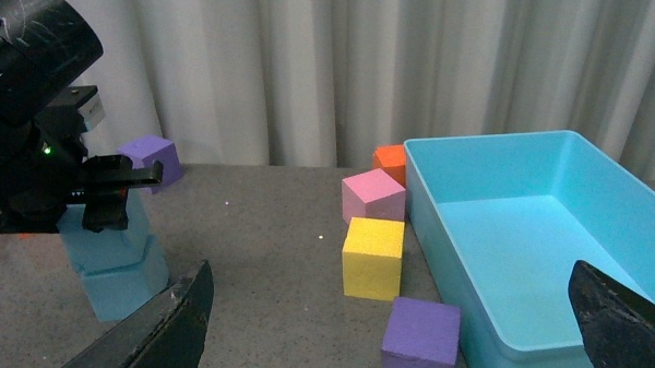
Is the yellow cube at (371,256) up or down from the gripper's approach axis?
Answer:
down
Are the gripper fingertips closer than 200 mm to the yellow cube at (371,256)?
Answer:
no
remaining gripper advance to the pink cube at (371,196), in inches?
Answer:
13.9 in
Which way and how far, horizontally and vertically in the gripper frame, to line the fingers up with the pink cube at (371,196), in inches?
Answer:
right: 0.8 in and down: 8.1 in
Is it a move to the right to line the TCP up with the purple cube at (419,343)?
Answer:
yes
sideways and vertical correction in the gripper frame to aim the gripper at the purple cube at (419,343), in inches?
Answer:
right: 1.9 in and down: 8.3 in
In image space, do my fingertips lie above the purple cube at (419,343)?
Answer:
yes
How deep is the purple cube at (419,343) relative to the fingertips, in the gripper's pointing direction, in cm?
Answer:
14.8 cm
